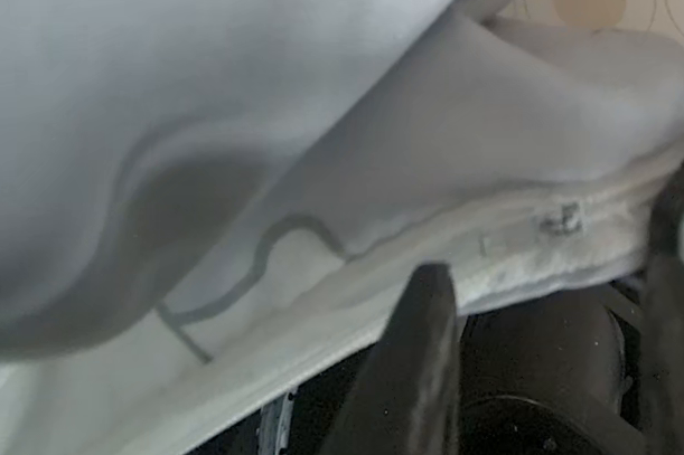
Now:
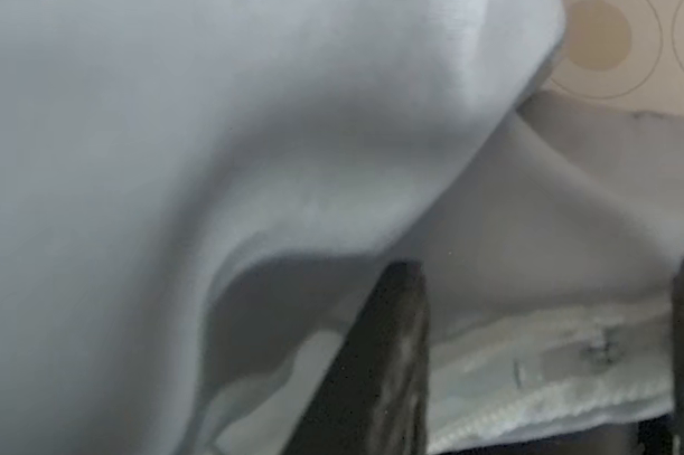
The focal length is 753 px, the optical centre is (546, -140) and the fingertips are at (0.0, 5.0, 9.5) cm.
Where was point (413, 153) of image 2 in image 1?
[339, 40]
